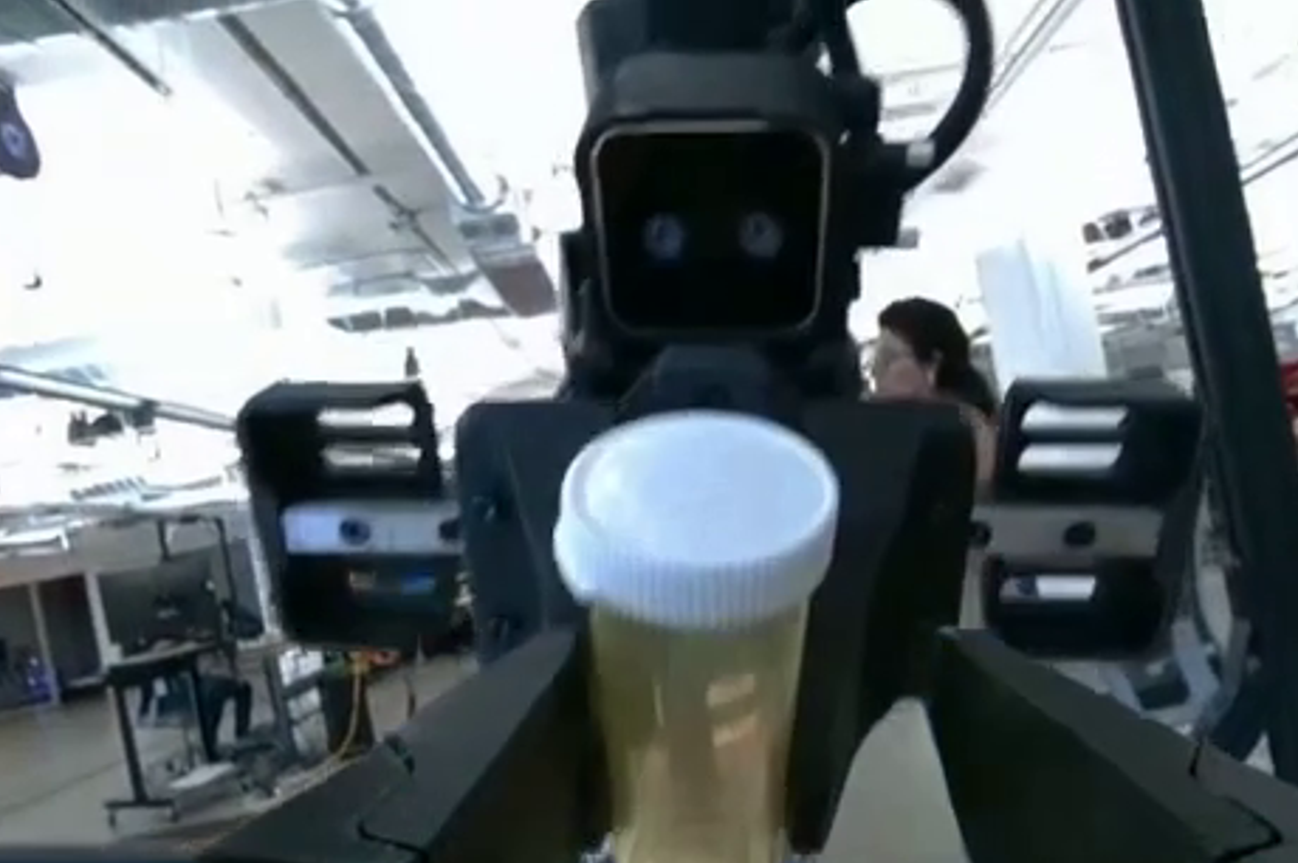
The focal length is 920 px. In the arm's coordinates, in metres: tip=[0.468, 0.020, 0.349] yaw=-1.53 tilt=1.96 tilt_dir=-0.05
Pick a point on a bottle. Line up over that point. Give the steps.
Bottle: pixel (709, 675)
Where the gripper would land: (787, 707)
Offset right in the picture ≈ -0.008 m
Offset up in the picture ≈ -0.010 m (as if seen from straight overhead; perspective puts the point's pixel above the landing spot)
Picture right, in the arm's axes = (cos(yaw), sin(yaw)) = (cos(-1.53), sin(-1.53)) = (0.041, -0.999)
Picture up, in the arm's axes = (-sin(yaw), cos(yaw)) = (0.999, 0.041)
Move = offset right · picture right + offset up · picture up = -0.008 · (0.041, -0.999) + (-0.010) · (0.999, 0.041) = (-0.010, 0.008) m
New position = tip + move = (0.468, 0.020) + (-0.010, 0.008) = (0.458, 0.028) m
Distance to move = √((-0.010)² + 0.008²) = 0.013 m
Lined up before moving (within 0.02 m)? 0.013 < 0.02, so yes
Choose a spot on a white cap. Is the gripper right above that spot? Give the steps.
White cap: pixel (692, 545)
Where the gripper would land: (787, 707)
Offset right in the picture ≈ -0.007 m
Offset up in the picture ≈ -0.019 m (as if seen from straight overhead; perspective puts the point's pixel above the landing spot)
Picture right, in the arm's axes = (cos(yaw), sin(yaw)) = (cos(-1.53), sin(-1.53)) = (0.041, -0.999)
Picture up, in the arm's axes = (-sin(yaw), cos(yaw)) = (0.999, 0.041)
Move = offset right · picture right + offset up · picture up = -0.007 · (0.041, -0.999) + (-0.019) · (0.999, 0.041) = (-0.019, 0.006) m
New position = tip + move = (0.468, 0.020) + (-0.019, 0.006) = (0.449, 0.026) m
Distance to move = √((-0.019)² + 0.006²) = 0.01992 m
Lined up (within 0.02 m)? 0.01992 < 0.02, so yes
